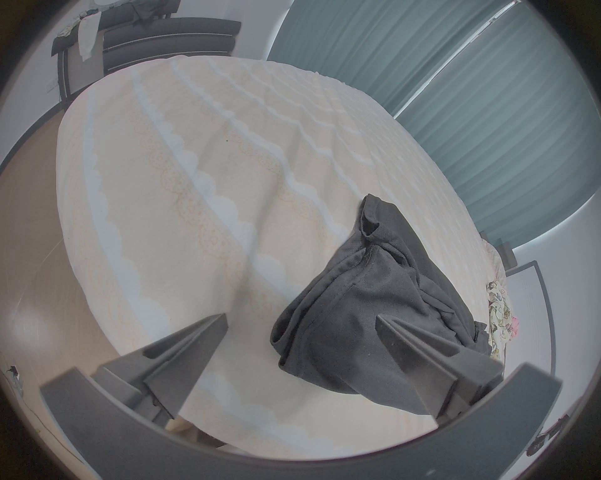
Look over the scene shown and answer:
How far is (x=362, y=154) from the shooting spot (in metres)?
0.243

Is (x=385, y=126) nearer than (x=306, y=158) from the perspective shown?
No

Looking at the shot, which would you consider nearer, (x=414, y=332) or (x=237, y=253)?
(x=414, y=332)

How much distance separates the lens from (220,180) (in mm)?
116

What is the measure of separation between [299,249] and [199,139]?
139 mm

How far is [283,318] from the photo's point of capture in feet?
0.317

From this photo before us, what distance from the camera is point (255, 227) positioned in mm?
114

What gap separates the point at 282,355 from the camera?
86 millimetres

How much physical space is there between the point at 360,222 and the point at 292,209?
73mm

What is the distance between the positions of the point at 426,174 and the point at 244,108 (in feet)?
1.982

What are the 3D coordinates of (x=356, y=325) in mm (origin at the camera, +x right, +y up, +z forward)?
(40, -61, 103)

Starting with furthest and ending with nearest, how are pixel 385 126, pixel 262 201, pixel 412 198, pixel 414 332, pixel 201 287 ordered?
pixel 385 126 → pixel 412 198 → pixel 262 201 → pixel 201 287 → pixel 414 332

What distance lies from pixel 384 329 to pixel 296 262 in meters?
0.073

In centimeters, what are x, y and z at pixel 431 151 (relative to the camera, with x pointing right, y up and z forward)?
(113.3, 76.7, 104.7)

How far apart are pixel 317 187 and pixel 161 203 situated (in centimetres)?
13.8

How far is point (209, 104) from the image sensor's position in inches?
5.88

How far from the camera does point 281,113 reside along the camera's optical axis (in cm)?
20.3

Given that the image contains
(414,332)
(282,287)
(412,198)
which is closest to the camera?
(414,332)

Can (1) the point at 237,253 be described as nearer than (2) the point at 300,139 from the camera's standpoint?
Yes

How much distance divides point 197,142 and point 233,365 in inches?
6.92

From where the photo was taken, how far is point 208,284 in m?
0.085

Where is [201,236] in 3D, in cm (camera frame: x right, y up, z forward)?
(-6.3, 0.2, 9.4)

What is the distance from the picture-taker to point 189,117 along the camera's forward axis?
0.418 ft
